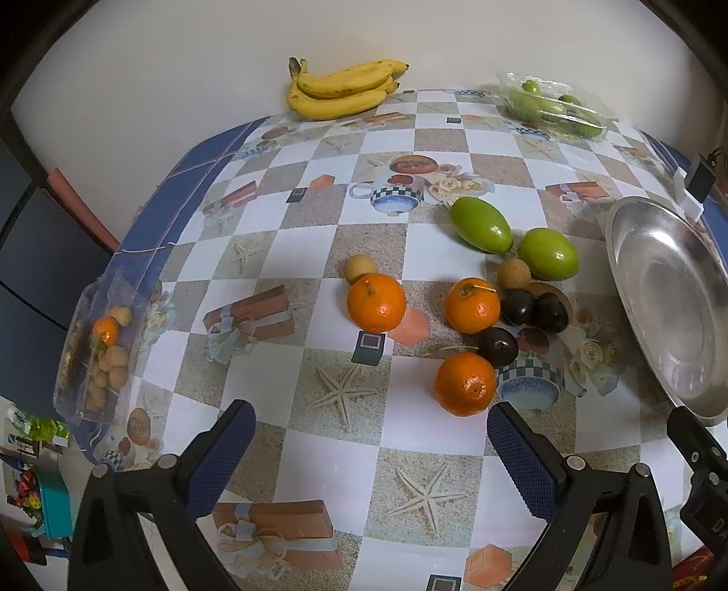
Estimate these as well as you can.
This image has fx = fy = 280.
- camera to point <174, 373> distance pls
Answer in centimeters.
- 22.3 centimeters or so.
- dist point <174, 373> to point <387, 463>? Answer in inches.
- I get 8.5 inches.
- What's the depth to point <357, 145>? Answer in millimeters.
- 313 millimeters or so.
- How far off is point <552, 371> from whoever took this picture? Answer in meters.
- That's 0.159 meters.
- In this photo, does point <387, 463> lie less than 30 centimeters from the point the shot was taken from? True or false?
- true
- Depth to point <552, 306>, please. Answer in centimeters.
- Its depth is about 15.6 centimeters.
